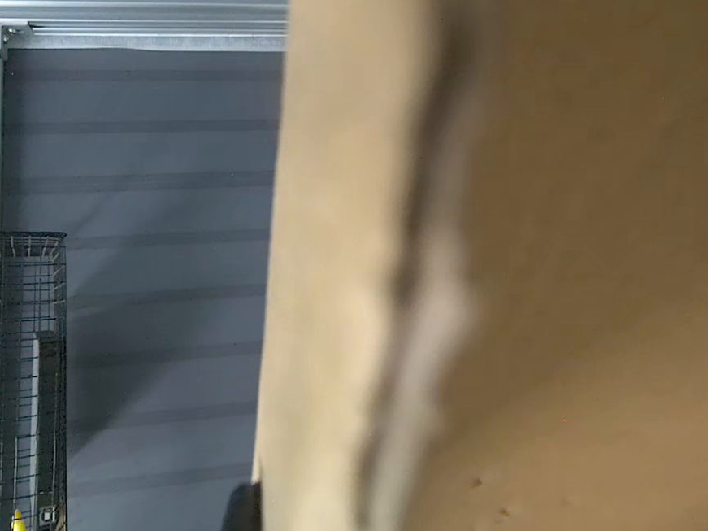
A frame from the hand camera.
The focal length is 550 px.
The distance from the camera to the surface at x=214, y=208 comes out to 57.6 centimeters.
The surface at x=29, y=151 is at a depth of 51.7 centimeters.
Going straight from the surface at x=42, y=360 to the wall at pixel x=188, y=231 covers 21.6 centimeters.
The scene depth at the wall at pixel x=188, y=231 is 56.5 centimeters.
